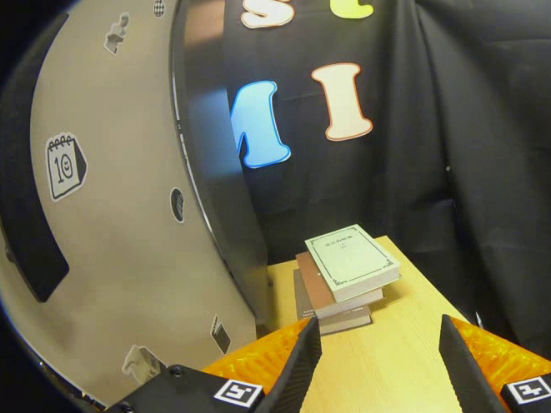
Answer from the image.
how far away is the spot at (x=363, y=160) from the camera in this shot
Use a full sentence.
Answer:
The estimated depth of the spot at (x=363, y=160) from the camera is 0.877m.
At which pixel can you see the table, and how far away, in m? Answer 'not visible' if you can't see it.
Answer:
(x=376, y=397), 0.350m
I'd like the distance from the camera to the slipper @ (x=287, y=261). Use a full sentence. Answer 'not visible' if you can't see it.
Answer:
not visible
